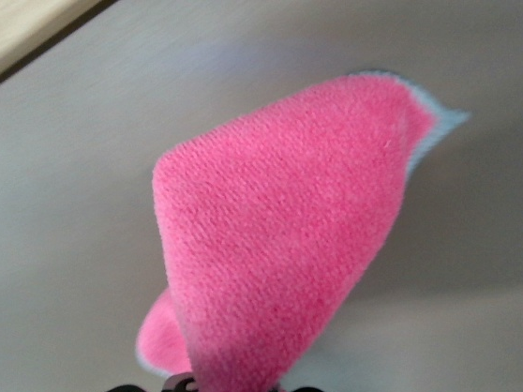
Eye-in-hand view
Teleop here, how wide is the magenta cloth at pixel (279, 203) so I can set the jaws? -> 7.9cm
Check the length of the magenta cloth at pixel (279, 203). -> 17.0cm
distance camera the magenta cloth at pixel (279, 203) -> 11.9cm
